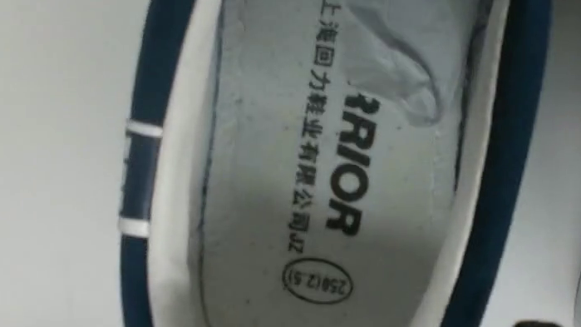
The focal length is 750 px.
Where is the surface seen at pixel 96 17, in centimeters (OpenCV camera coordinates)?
(-4.7, -3.6, 19.1)

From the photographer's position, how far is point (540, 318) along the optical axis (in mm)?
184

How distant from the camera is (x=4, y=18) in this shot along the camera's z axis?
0.195 m

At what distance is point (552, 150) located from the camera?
17.6cm

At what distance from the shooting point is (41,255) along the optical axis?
209 mm

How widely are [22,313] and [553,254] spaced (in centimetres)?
14.4

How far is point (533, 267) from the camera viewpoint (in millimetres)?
182

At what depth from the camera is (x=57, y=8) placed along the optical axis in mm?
192

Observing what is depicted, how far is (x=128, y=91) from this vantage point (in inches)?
7.63

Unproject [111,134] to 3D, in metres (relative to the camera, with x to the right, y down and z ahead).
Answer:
(-0.046, -0.007, 0.197)

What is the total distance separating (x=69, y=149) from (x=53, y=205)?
17mm

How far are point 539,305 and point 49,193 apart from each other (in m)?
0.130

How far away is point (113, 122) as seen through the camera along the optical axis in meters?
0.196

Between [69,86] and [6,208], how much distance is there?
0.039m

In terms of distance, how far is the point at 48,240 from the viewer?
207 millimetres

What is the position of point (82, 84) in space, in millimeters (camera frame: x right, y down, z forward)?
(-52, -20, 195)
